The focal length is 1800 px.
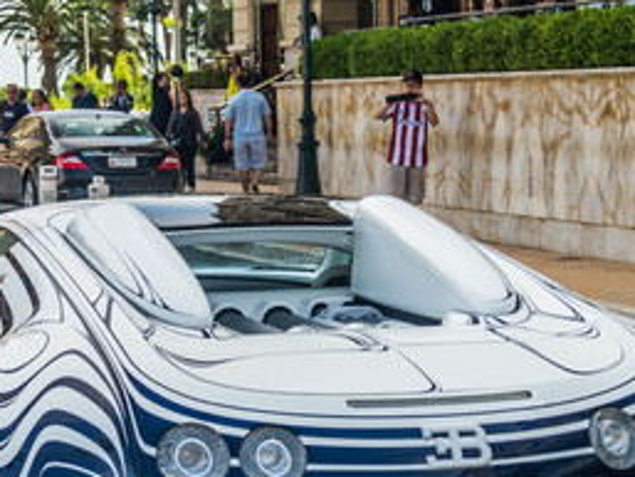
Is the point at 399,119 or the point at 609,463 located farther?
the point at 399,119

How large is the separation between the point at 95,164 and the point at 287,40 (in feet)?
47.2

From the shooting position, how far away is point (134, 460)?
3.80 meters

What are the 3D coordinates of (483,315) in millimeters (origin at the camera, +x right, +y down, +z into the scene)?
(434, 203, 4783)

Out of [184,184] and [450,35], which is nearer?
[450,35]

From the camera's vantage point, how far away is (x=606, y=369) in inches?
167

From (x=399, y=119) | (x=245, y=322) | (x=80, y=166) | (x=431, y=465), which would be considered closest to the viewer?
(x=431, y=465)

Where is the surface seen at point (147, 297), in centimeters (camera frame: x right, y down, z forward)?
(-43, 15, 454)

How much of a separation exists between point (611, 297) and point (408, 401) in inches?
371

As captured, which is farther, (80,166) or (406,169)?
(80,166)

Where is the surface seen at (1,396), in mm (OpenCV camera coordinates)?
(-746, 372, 4198)

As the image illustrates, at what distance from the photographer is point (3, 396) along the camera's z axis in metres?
4.19

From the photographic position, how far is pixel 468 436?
3897 mm

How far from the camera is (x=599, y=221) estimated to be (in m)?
16.4

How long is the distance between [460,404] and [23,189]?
19185mm

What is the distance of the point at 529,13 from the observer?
63.7 ft

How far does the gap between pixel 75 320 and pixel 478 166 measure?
14448mm

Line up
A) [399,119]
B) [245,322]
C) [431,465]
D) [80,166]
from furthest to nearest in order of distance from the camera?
1. [80,166]
2. [399,119]
3. [245,322]
4. [431,465]

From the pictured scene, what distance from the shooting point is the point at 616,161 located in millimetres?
16171

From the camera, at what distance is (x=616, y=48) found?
1644cm

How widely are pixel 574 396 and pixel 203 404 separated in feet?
2.77

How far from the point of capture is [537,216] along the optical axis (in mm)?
17448

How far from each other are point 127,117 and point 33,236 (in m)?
18.0
